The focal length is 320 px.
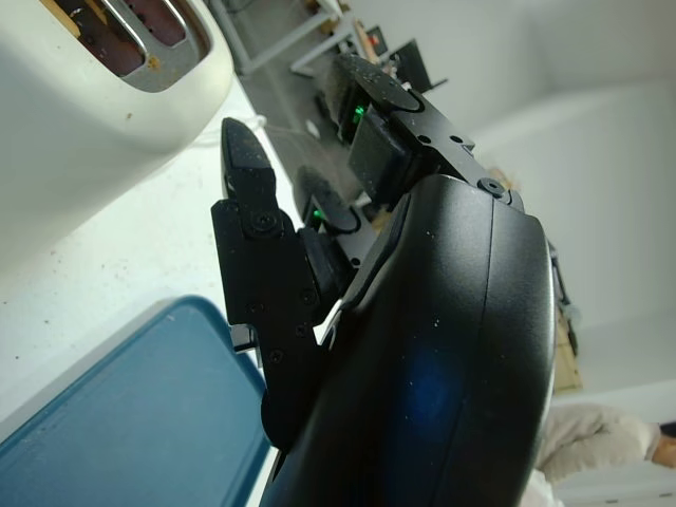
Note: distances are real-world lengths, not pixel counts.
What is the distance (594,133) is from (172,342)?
12.087 feet

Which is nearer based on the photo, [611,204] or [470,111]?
[611,204]

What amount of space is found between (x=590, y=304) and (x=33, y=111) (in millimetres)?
4017

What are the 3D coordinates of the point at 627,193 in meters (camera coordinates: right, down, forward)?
(2.654, -0.477, 2.742)

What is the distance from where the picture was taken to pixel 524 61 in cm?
295.8

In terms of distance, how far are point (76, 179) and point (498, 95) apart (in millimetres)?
3782

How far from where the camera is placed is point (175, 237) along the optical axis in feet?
0.975

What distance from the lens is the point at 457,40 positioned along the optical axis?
3116 millimetres

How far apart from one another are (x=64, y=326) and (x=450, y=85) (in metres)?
3.799

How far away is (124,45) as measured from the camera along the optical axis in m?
0.121

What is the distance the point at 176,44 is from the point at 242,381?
270 mm

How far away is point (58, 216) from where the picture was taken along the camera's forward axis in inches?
4.60

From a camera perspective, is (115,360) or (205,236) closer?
(115,360)

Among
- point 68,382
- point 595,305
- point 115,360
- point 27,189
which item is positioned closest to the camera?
point 27,189

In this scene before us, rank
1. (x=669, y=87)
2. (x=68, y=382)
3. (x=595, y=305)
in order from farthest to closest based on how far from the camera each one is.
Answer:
(x=595, y=305) → (x=669, y=87) → (x=68, y=382)

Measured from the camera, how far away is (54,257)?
0.204 meters

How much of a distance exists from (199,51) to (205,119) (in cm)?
4.7

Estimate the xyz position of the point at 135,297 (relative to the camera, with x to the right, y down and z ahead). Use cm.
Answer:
(-14.7, 3.8, 24.3)

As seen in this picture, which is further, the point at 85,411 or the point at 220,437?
the point at 220,437

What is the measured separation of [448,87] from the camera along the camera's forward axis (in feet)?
10.747

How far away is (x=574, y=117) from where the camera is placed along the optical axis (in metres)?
2.795

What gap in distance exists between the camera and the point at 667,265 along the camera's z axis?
2729 millimetres

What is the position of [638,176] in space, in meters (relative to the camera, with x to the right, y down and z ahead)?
(2.701, -0.615, 2.684)
